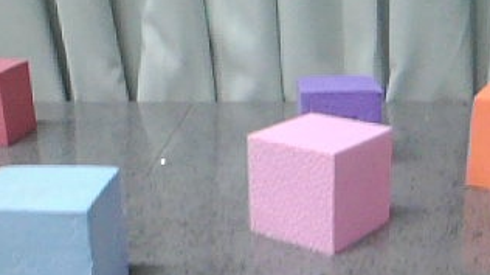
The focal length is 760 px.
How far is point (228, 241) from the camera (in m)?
0.443
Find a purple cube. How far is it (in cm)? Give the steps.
Location: (352, 97)
Endpoints: (299, 95), (381, 100)
Size in the image = sqrt((381 - 299)^2 + (100 - 95)^2) = 82 px
Real size ≈ 5.9 cm
Depth = focal length * real size / size in the image = 760 * 5.9 / 82 = 54.7 cm
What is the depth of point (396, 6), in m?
0.733
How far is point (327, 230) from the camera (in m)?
0.419
